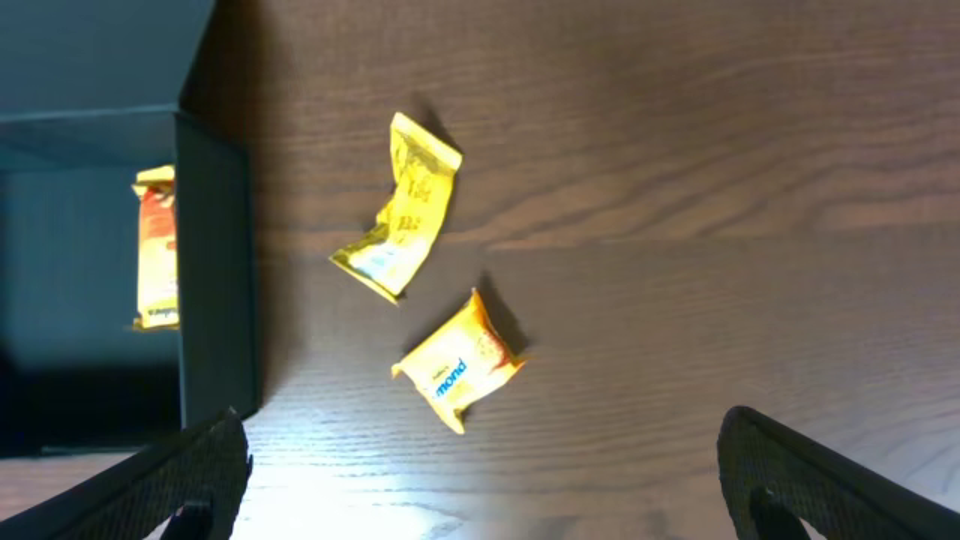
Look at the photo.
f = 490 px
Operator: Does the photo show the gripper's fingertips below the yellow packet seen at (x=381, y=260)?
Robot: yes
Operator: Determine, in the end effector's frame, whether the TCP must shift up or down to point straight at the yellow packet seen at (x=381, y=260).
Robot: down
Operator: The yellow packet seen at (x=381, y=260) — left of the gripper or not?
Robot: yes
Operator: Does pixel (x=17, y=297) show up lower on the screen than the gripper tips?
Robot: no
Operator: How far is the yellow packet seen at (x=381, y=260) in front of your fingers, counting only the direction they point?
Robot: 7.9 inches
